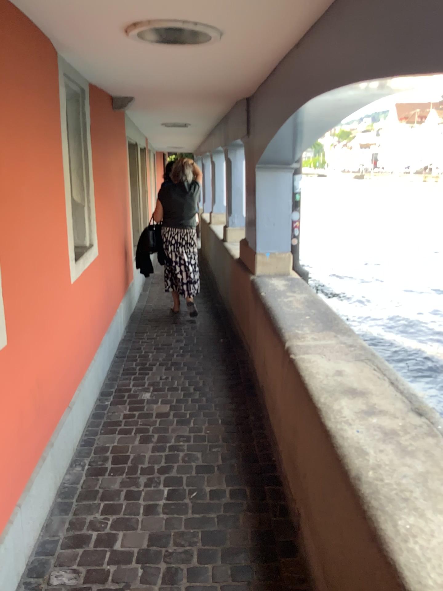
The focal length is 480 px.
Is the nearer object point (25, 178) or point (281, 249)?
point (25, 178)

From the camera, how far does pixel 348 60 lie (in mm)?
1455

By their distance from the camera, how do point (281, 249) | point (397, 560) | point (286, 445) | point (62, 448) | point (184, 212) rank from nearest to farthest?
point (397, 560) → point (286, 445) → point (62, 448) → point (281, 249) → point (184, 212)

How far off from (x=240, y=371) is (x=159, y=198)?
2.11m

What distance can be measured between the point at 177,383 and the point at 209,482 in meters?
1.18

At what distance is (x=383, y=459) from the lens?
140 centimetres

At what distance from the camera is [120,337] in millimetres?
4328

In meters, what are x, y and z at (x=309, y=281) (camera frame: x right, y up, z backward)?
(0.66, 0.05, -3.60)

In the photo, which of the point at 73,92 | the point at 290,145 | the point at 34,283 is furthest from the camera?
the point at 290,145

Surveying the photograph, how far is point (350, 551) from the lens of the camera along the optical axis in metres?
1.31

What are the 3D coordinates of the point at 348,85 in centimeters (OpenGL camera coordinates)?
(41, 65, -153)

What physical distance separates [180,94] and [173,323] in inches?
87.2

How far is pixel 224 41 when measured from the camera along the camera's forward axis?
6.88 ft

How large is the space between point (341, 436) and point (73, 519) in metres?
1.27

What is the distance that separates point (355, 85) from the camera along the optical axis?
160 cm

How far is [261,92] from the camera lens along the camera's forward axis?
3.08 m

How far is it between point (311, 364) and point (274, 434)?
538 millimetres

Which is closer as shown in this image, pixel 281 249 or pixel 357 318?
pixel 357 318

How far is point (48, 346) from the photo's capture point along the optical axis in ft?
7.06

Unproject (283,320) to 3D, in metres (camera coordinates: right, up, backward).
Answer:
(0.36, -0.18, -2.71)

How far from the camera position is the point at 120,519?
208 centimetres

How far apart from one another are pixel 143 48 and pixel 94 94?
1.08 m

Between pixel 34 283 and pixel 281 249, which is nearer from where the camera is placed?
pixel 34 283
